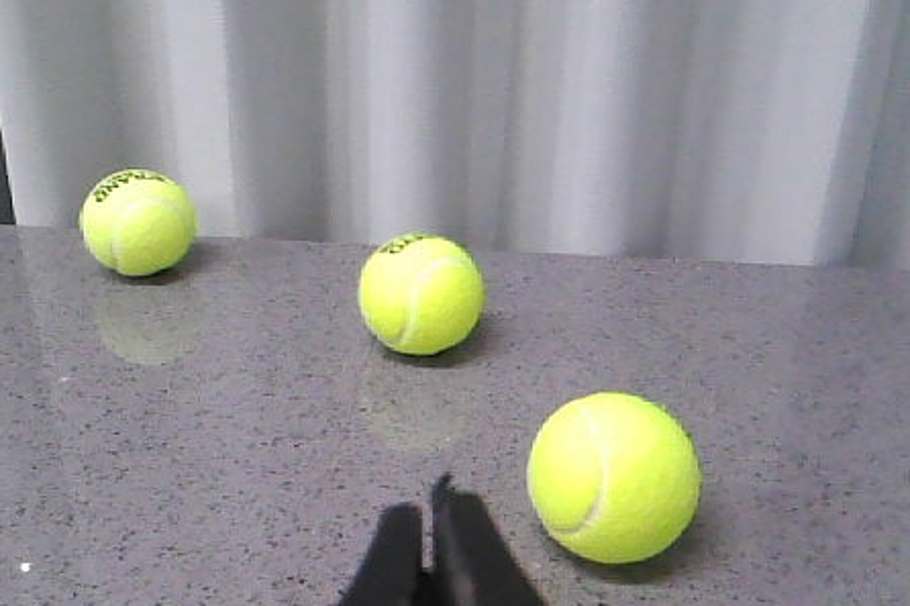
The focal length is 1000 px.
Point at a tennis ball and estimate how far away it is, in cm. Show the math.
Pixel: (615, 464)
Edges: (529, 477), (700, 477)
Size in pixels = 700 - 529 = 171 px
Real size ~ 6.5 cm
Distance = focal length * real size / size in pixels = 1000 * 6.5 / 171 = 38.0 cm
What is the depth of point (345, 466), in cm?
46.1
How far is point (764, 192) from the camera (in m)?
0.678
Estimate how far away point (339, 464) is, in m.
0.461
